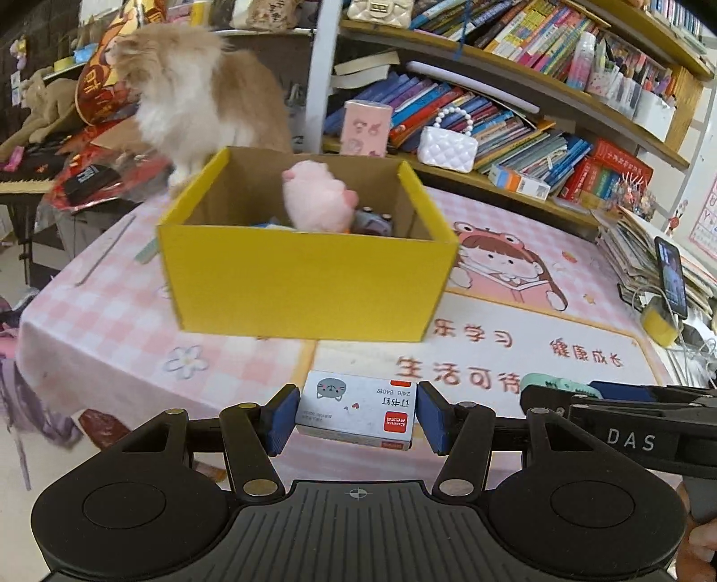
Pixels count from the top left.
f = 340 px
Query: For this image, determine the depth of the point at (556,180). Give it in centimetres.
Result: Close to 68.8 centimetres.
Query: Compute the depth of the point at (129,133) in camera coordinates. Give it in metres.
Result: Roughly 0.557 metres from the viewpoint.
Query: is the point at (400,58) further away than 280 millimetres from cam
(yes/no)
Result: yes
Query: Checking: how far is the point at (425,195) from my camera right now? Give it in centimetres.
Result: Close to 32.4 centimetres.
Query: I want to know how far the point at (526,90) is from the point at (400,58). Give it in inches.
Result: Roughly 12.3 inches.
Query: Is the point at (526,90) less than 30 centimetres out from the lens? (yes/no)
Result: no
